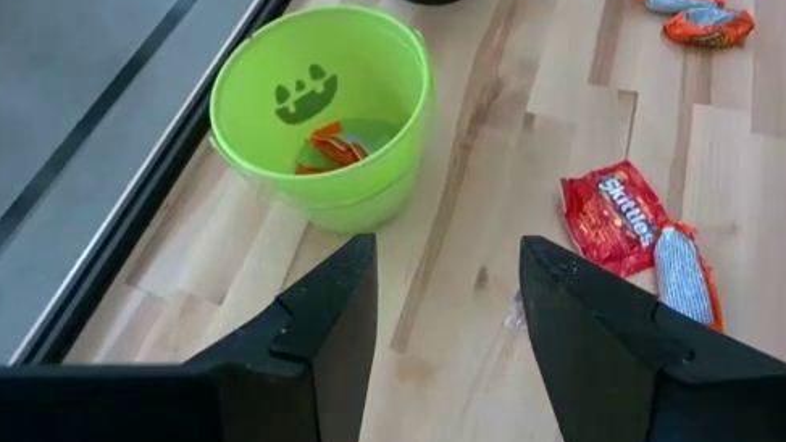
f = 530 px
<question>Using screen coordinates where y increases downward, is the dy needed to move a cursor from the red wrapper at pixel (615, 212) to the green cup negative or positive?</question>
<answer>Negative</answer>
<question>If a sheet were pulled sideways across the picture so it covered the red wrapper before the green cup, which side would it come from, left or right?</question>
<answer>Right</answer>
<question>After rotating the image a quarter turn to the left, would the red wrapper sit above or below the green cup?</question>
<answer>Above</answer>
